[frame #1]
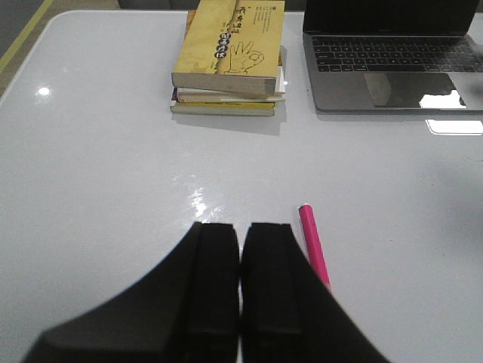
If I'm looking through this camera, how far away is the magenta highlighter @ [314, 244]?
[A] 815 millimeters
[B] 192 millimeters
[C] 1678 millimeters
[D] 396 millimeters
D
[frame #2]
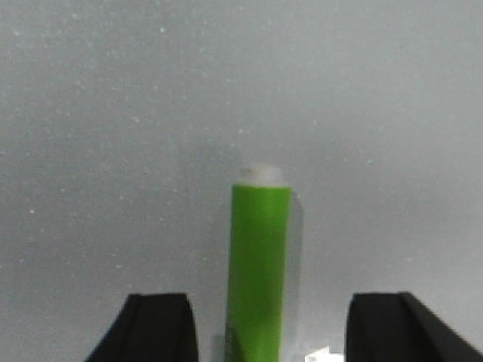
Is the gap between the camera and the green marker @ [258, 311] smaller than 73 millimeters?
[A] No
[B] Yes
A
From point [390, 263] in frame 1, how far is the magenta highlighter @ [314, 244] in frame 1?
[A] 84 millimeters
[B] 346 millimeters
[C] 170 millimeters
A
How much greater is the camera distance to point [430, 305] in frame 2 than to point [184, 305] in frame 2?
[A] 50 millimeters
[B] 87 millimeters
A
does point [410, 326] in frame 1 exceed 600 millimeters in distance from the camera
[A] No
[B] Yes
A
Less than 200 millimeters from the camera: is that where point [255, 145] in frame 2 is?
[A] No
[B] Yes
B
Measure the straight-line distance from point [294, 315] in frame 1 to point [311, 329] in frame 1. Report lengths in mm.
5 millimeters
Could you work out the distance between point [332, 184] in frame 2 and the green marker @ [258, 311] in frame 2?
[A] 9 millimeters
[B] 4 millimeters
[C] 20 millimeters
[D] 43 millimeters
D
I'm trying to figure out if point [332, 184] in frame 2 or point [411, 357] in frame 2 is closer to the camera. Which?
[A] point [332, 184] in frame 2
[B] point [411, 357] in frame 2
B
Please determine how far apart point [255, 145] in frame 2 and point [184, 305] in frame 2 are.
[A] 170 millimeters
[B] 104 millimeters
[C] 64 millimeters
C
